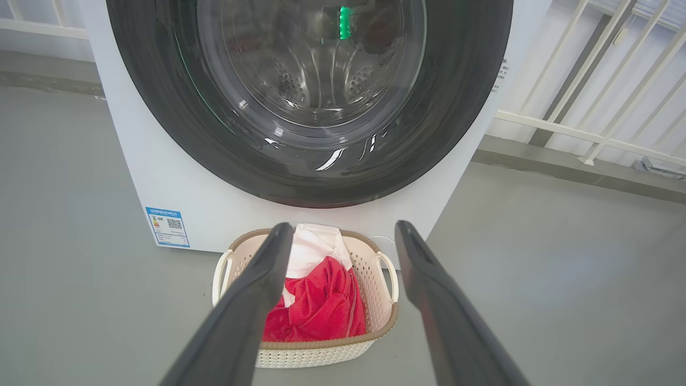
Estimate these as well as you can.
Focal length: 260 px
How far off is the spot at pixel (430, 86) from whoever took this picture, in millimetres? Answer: 350 millimetres
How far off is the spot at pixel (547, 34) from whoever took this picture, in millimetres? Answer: 1121 millimetres
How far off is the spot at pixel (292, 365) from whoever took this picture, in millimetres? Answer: 389 millimetres
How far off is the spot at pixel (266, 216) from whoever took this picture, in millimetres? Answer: 512 millimetres
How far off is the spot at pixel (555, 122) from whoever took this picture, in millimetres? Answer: 1350 millimetres
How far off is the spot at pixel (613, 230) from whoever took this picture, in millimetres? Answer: 963 millimetres
